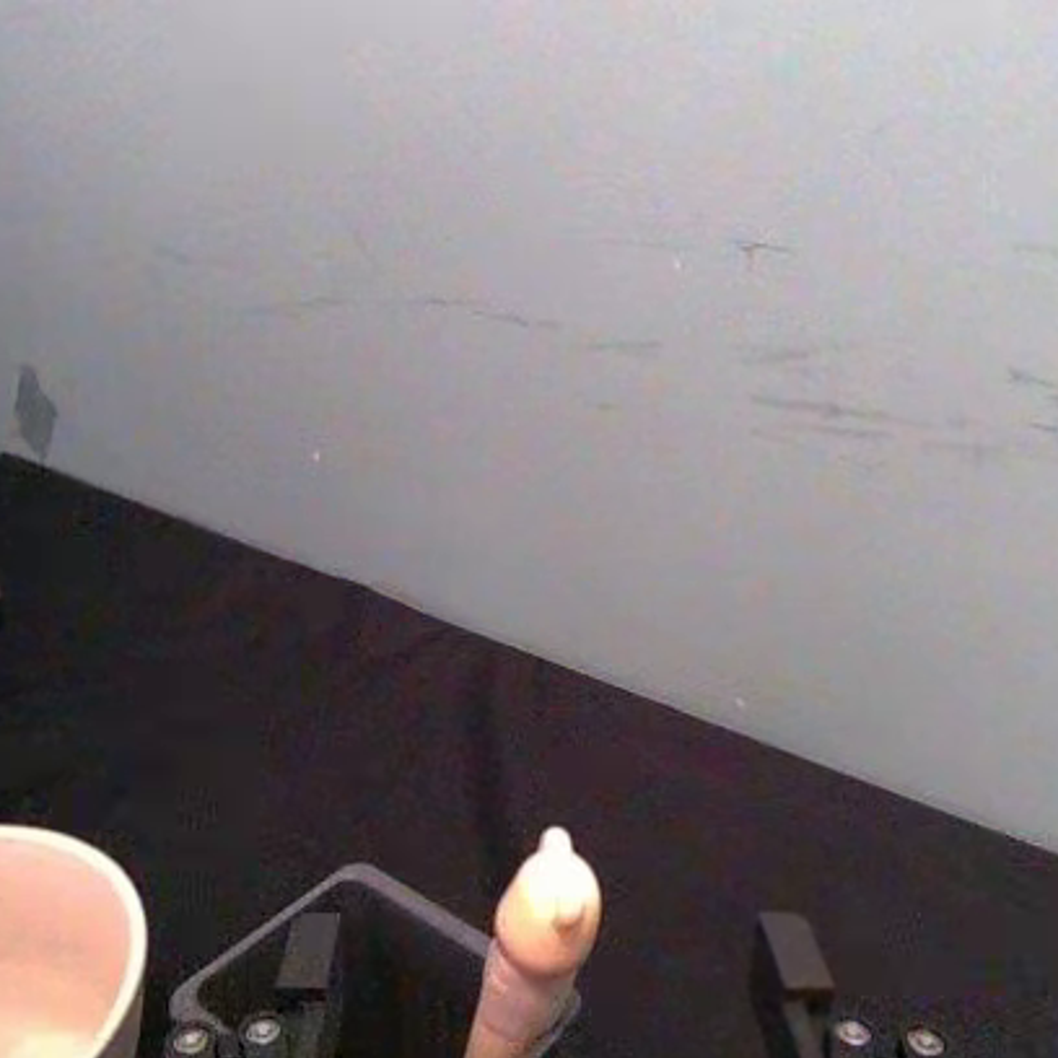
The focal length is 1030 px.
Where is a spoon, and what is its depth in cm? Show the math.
Location: (545, 895)
Opposite edges: (486, 971), (561, 1007)
Size in pixels = √((561 - 486)² + (1007 - 971)²) = 83 px
Real size ≈ 1.4 cm
Distance = focal length · real size / size in pixels = 1030 · 1.4 / 83 = 17.4 cm
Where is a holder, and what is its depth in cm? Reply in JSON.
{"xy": [255, 978], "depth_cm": 20.4}
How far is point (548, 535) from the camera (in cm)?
52.3
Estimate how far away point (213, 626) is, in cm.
58.3
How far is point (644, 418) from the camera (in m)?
0.46
